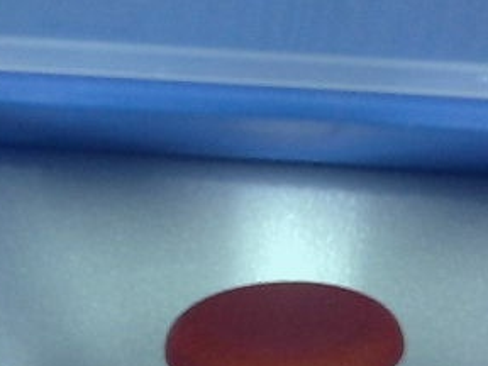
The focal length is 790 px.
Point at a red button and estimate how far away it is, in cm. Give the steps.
Location: (277, 349)
Edge pixels: (166, 350), (402, 350)
Apparent size = 402 - 166 = 236 px
Real size: about 4.1 cm
Distance from the camera = focal length * real size / apparent size = 790 * 4.1 / 236 = 13.7 cm
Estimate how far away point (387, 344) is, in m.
0.136
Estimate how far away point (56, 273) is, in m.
0.177
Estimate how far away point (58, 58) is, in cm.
12.6
